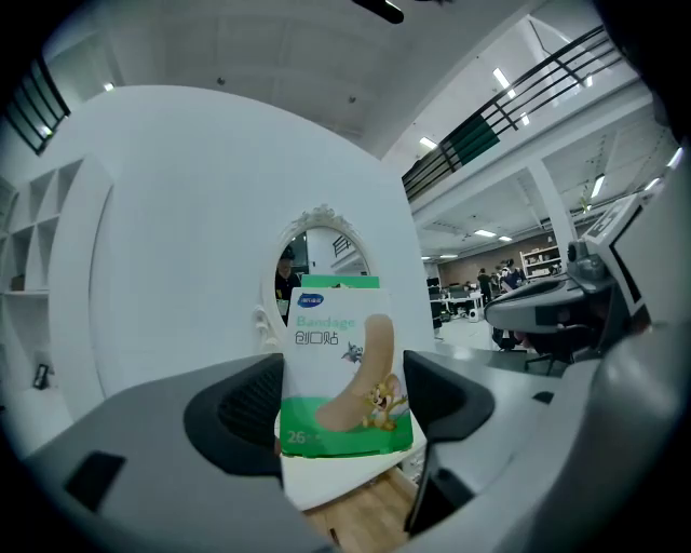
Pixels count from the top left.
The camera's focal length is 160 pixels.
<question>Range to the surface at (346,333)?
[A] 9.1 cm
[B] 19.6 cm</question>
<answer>[A]</answer>
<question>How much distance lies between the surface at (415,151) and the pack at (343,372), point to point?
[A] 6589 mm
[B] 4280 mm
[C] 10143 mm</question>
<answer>[A]</answer>
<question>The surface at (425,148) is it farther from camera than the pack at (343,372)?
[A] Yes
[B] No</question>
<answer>[A]</answer>
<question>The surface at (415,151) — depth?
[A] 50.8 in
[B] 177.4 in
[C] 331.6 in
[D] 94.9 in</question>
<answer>[B]</answer>
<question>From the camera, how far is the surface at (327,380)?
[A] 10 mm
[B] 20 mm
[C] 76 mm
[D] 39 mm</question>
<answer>[C]</answer>
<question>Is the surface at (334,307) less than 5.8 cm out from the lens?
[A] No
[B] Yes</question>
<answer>[A]</answer>
